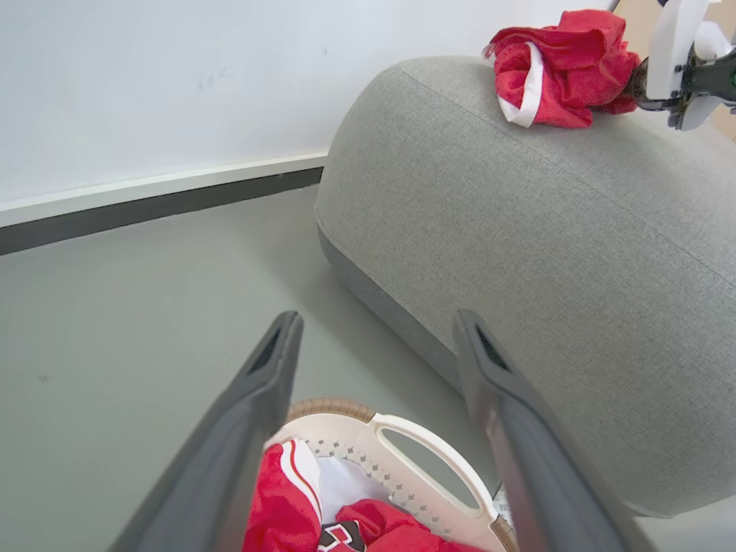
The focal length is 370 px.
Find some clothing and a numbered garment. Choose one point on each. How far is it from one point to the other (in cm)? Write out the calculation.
Clothing: pixel (563, 66), depth: about 31.8 cm
Numbered garment: pixel (372, 526), depth: about 29.0 cm
Gap in the image plane: about 41.7 cm
Depth gap = 31.8 - 29.0 = 2.8 cm
Distance = sqrt(gap in the image plane^2 + depth gap^2) = sqrt(41.7^2 + 2.8^2) = 41.8 cm
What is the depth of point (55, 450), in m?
0.324
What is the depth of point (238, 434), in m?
0.068
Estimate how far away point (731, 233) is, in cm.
29.6
